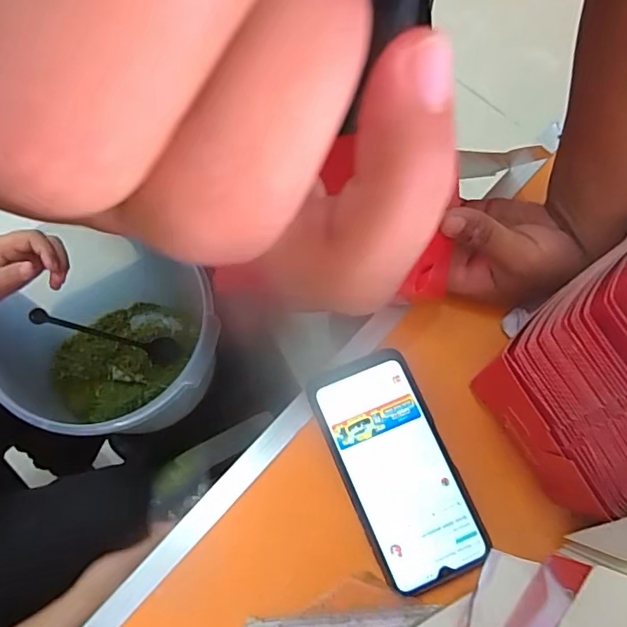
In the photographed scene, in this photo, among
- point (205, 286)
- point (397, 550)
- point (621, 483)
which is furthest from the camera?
point (205, 286)

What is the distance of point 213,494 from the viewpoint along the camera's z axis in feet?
1.18

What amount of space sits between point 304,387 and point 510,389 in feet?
0.47

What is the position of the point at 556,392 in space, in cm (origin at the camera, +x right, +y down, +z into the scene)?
(15.2, 5.1, 32.3)

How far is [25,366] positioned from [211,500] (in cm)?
35.5

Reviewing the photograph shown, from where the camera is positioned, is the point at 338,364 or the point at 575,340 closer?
the point at 575,340

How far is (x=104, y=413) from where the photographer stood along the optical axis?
0.66 metres

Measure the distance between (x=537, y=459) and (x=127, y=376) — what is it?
0.55m

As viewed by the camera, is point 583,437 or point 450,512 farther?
point 450,512

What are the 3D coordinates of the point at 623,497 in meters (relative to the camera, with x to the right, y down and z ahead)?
(0.186, 0.112, 0.304)

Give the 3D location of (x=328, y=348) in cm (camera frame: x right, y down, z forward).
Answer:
(1.1, 2.9, 40.7)

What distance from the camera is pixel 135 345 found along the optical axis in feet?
2.47

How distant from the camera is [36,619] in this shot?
0.43m

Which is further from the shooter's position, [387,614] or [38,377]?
[38,377]

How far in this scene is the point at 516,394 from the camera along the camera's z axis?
33.8cm

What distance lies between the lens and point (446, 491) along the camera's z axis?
1.176ft

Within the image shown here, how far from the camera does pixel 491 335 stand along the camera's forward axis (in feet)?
1.35

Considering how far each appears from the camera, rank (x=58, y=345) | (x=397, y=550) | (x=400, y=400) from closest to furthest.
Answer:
(x=397, y=550), (x=400, y=400), (x=58, y=345)

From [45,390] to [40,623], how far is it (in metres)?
0.27

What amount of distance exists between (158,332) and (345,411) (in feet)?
1.56

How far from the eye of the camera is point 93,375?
689 millimetres

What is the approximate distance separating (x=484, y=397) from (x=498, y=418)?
0.02 metres

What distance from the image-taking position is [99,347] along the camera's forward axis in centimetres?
72.7
